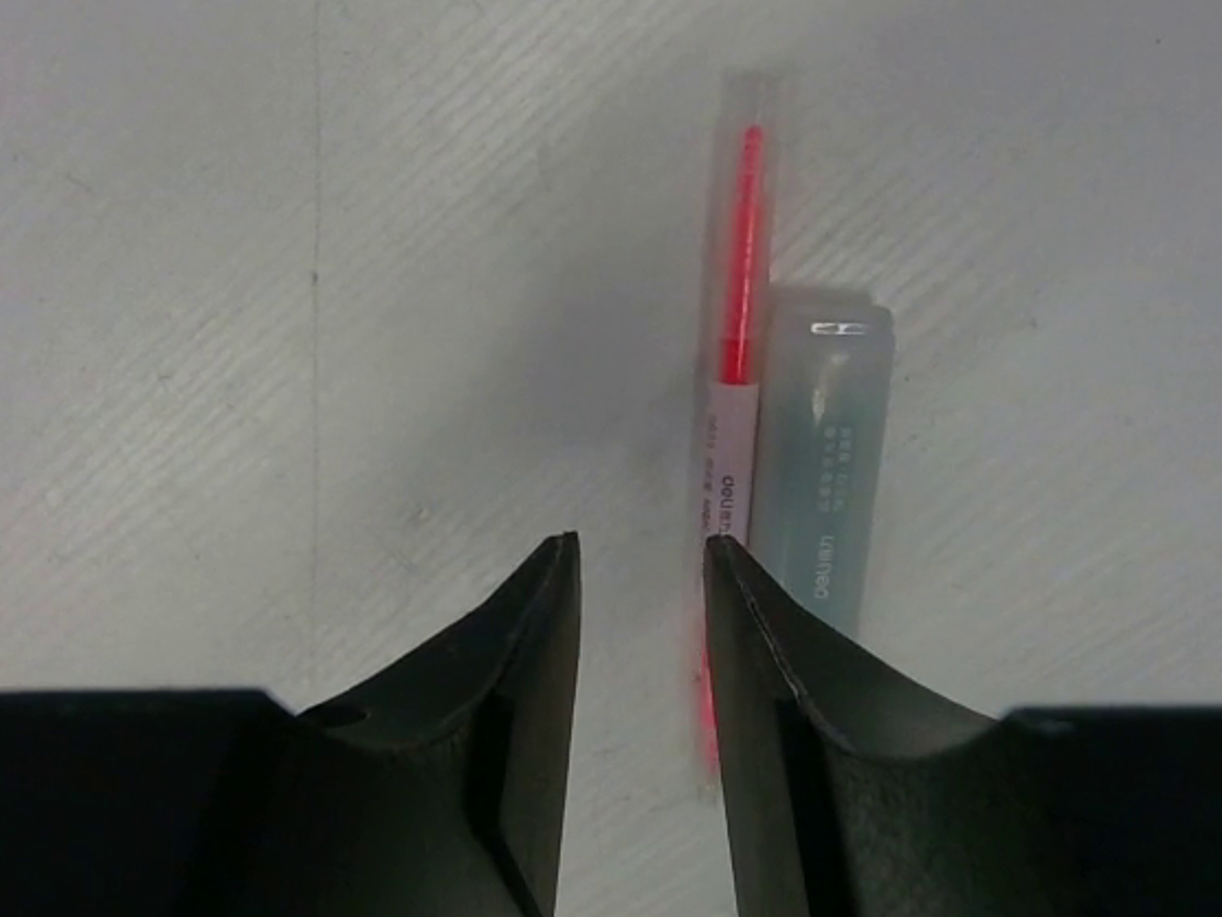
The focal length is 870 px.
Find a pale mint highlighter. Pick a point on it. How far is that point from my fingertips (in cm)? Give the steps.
Where the fingertips would meet: at (640, 522), depth ≈ 14.9 cm
Pale mint highlighter: at (829, 350), depth ≈ 16.1 cm
Forward = object depth − fingertip depth = 16.1 − 14.9 = 1.2 cm
Right of the fingertips ≈ 3.5 cm
Down from the fingertips ≈ -3.0 cm
Total distance = √(forward² + right² + down²) = √(1.2² + 3.5² + (-3.0)²) = 4.8 cm
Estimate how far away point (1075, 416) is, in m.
0.172
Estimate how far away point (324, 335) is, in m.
0.165
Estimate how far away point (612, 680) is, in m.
0.190
